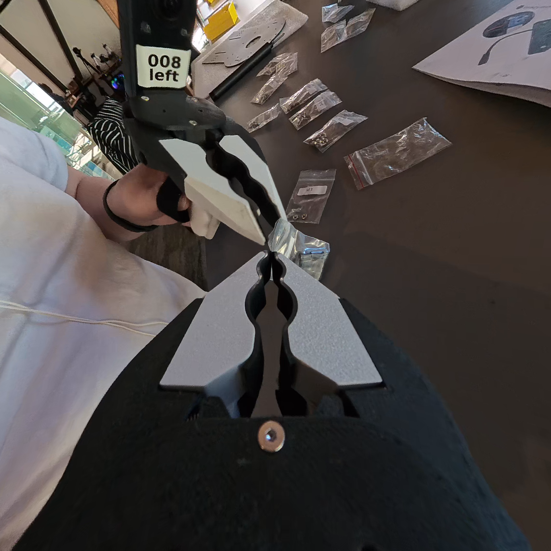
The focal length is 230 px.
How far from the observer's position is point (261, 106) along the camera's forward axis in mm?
373

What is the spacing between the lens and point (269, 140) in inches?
12.31

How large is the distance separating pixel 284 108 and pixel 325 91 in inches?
2.38

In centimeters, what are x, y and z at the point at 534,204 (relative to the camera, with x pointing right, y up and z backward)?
(15.9, 4.4, -14.2)

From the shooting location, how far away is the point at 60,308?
0.196m

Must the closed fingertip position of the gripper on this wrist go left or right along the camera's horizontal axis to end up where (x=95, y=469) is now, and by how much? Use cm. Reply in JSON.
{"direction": "left", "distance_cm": 3.6}

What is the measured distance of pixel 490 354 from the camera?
0.394 feet

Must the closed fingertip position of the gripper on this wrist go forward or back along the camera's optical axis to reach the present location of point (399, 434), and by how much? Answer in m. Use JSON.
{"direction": "back", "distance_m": 0.099}

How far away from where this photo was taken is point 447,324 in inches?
5.27

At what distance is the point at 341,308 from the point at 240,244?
0.570ft

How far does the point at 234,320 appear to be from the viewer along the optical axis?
8.6 centimetres

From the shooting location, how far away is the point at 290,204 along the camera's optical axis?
237mm

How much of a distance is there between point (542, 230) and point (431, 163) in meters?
0.089

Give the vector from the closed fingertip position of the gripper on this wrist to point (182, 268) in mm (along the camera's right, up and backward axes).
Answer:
(-788, 44, -1814)

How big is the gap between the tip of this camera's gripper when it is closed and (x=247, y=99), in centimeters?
40.1

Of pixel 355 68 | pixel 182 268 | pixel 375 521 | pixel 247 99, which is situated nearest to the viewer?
pixel 375 521

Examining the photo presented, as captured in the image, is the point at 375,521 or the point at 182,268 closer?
the point at 375,521

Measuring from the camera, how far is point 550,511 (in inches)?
3.60

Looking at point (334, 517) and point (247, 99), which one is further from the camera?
point (247, 99)

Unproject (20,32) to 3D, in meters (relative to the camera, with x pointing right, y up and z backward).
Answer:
(-5.096, 4.856, -4.621)

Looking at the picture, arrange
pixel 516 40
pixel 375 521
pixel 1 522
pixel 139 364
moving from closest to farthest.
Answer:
pixel 375 521 → pixel 139 364 → pixel 1 522 → pixel 516 40

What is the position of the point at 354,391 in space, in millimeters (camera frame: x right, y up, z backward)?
(22, -32, -63)

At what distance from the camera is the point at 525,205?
0.144 metres

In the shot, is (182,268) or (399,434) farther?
(182,268)

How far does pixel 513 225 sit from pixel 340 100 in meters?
0.241

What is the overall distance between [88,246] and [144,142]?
0.160 meters

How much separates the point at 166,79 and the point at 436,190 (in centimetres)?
22.8
